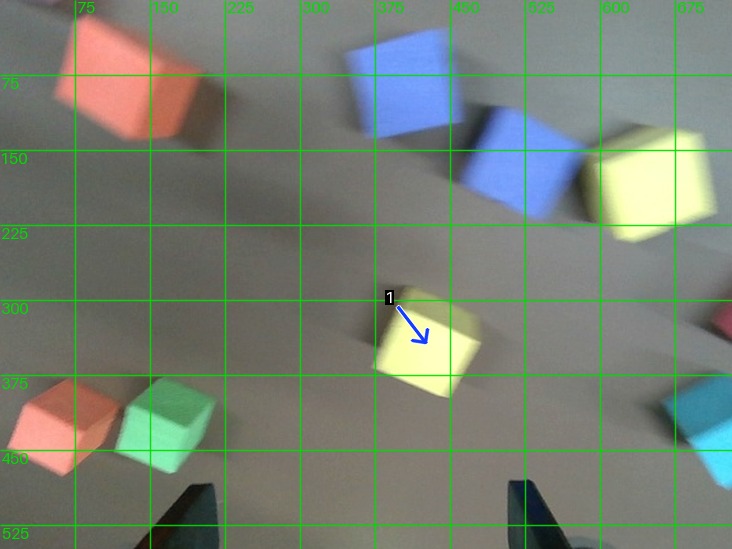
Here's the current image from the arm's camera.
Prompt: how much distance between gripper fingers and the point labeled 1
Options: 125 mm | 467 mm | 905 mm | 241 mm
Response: 241 mm

